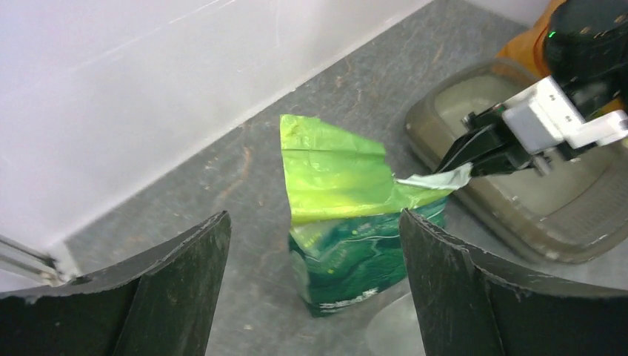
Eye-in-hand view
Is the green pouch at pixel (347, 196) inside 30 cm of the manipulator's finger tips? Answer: yes
